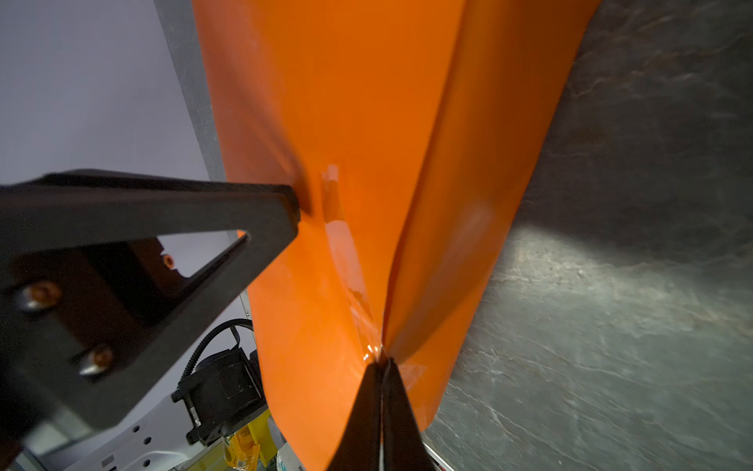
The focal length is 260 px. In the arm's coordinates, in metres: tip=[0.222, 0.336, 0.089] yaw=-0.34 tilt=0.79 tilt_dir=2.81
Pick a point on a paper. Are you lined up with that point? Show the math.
Paper: pixel (367, 122)
Spot straight below the gripper: (402, 353)
Gap right in the image ≈ -0.005 m
Gap up in the image ≈ 0.080 m
Image right, in the arm's axes = (cos(yaw), sin(yaw)) = (cos(-0.34), sin(-0.34)) = (0.943, -0.333)
Image up, in the arm's axes = (-sin(yaw), cos(yaw)) = (0.333, 0.943)
Move = gap right × image right + gap up × image up = -0.005 × (0.943, -0.333) + 0.080 × (0.333, 0.943) = (0.022, 0.077) m
New position = tip + move = (0.222, 0.336) + (0.022, 0.077) = (0.244, 0.413) m
Length of the move = √(0.022² + 0.077²) = 0.080 m
Lined up (within 0.02 m)? 0.080 ≥ 0.02, so no
